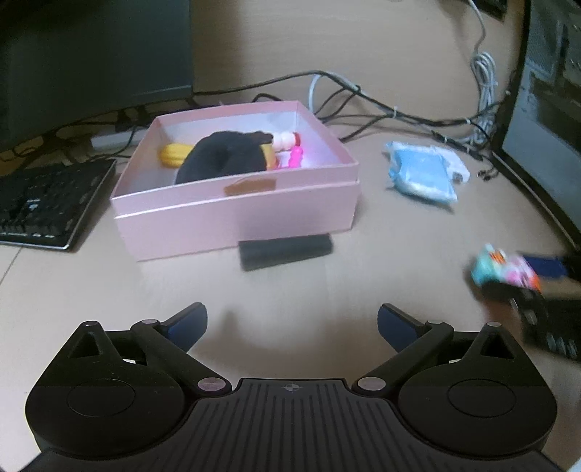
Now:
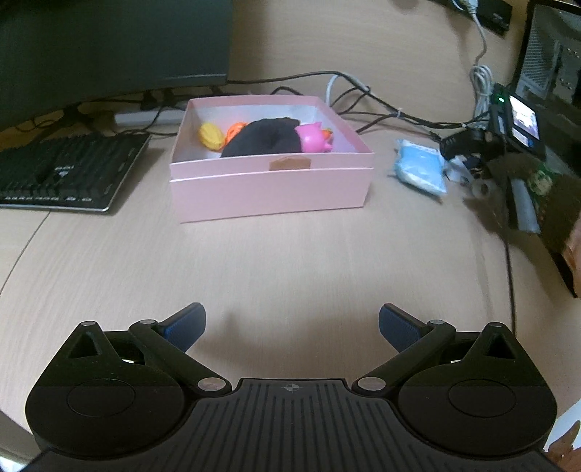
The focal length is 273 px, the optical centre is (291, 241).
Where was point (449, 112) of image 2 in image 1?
[451, 107]
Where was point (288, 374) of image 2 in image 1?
hidden
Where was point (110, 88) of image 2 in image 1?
[77, 112]
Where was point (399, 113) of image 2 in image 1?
[396, 112]
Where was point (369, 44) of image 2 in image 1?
[355, 38]
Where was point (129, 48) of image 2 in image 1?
[91, 68]
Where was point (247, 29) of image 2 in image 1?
[219, 35]
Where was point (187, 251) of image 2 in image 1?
[141, 295]
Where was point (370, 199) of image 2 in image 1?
[361, 219]
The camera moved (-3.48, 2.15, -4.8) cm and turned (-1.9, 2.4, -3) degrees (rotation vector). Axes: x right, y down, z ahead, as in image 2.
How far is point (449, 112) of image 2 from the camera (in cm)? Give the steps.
In image 1: (451, 107)
Lens distortion: too large to triangulate
Depth by eye ≈ 46.0 cm
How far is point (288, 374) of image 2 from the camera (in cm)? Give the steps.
In image 1: hidden, so can't triangulate
Depth by eye ≈ 16.7 cm
